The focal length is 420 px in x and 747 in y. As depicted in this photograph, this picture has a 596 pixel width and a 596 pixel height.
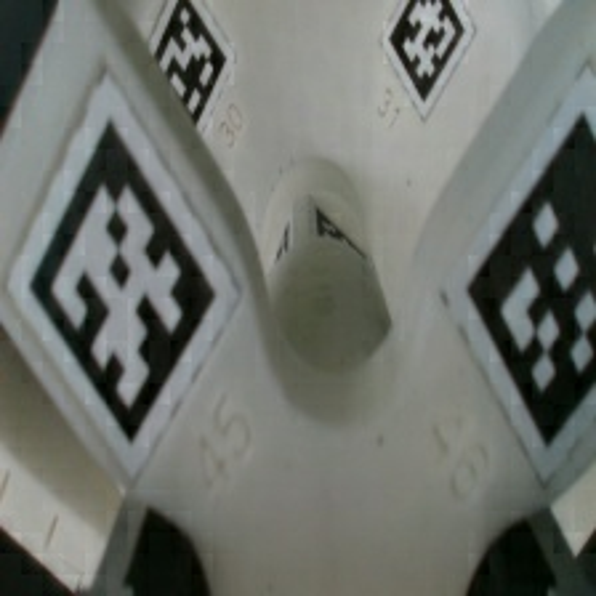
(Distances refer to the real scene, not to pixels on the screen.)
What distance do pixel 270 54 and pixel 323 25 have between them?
0.068ft

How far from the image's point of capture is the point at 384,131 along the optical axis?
0.165 meters

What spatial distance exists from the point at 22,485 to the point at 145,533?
0.134 metres

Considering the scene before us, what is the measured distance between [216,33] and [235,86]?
0.041ft

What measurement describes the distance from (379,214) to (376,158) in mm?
12

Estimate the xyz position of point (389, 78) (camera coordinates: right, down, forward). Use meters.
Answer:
(0.034, -0.046, 0.161)

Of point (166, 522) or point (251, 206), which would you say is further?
point (251, 206)

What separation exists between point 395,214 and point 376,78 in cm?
3.0

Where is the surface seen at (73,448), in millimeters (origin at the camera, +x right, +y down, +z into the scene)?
(-99, 38, 182)

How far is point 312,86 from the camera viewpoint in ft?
0.529

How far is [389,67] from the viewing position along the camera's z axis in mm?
161

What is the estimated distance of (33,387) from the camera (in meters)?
0.183

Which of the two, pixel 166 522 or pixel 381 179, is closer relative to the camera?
pixel 166 522

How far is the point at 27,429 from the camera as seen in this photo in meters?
0.173

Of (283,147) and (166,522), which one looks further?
(283,147)

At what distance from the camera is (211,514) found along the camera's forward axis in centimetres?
6.7

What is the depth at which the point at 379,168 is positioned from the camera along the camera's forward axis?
16.4 cm

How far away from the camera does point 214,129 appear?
15.9 centimetres

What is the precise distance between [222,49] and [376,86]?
0.059m

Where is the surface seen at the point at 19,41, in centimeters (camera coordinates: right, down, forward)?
(-10.5, -5.3, 15.7)

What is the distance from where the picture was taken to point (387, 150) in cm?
16.4
